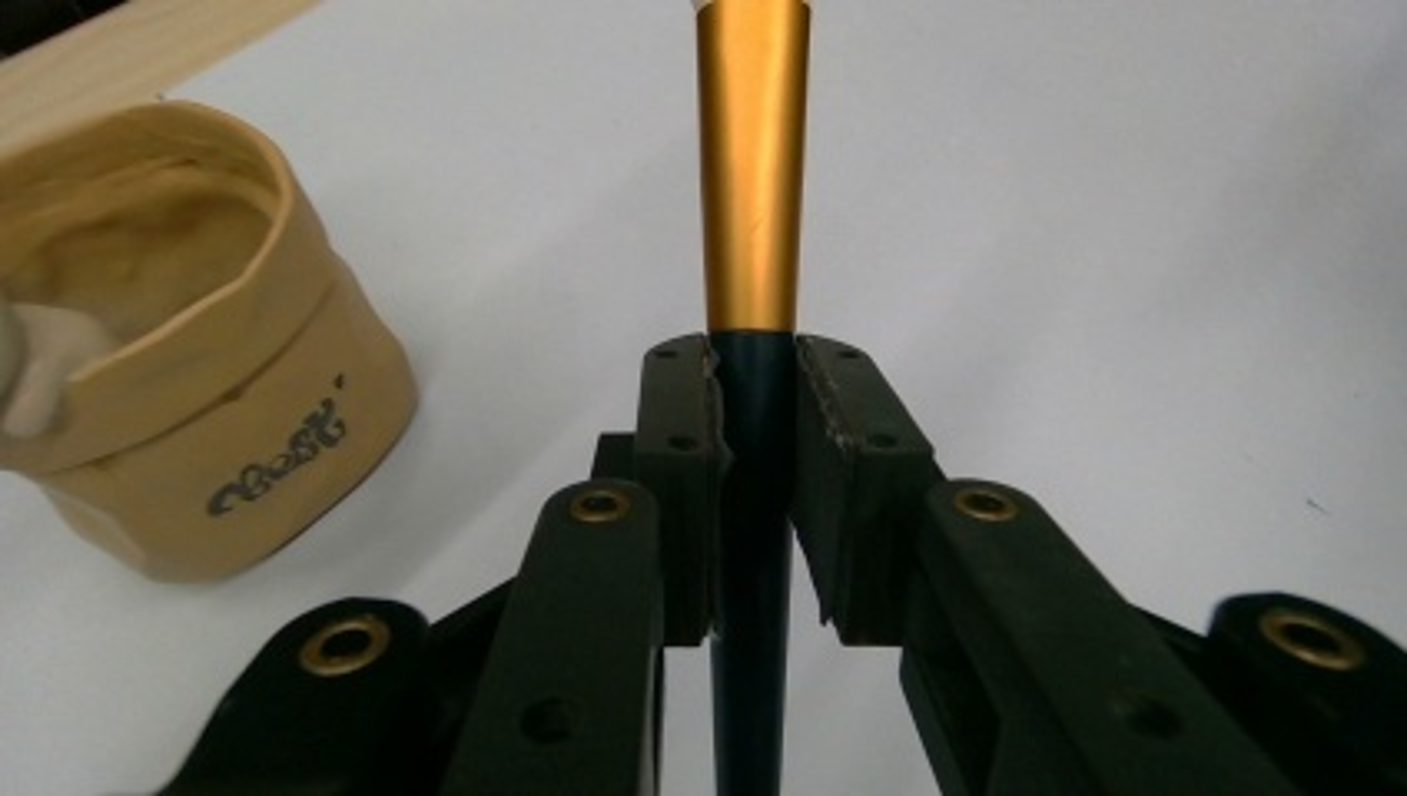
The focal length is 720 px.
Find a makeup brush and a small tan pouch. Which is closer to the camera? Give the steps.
Makeup brush: pixel (754, 250), depth ≈ 8.8 cm
Small tan pouch: pixel (190, 399), depth ≈ 13.3 cm
Comparison: 8.8 < 13.3
Answer: makeup brush
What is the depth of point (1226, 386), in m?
0.209
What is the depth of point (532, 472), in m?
0.193
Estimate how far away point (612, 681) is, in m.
0.051
